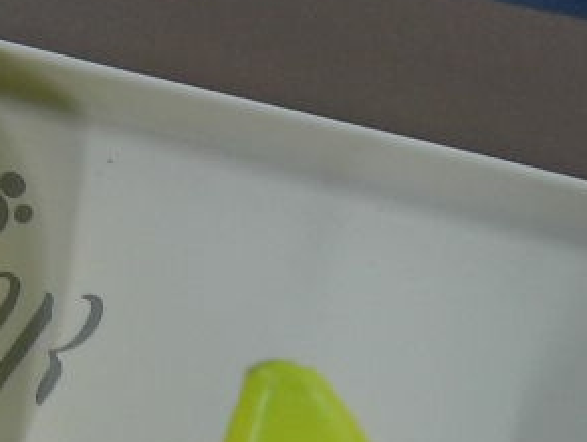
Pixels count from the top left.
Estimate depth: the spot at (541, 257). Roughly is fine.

About 23 centimeters.

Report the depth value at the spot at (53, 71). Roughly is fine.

About 24 centimeters.

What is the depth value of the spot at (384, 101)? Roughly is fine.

About 25 centimeters.

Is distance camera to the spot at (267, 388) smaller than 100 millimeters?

No.

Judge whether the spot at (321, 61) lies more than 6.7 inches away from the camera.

Yes.

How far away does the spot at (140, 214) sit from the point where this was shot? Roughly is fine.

About 24 centimeters.

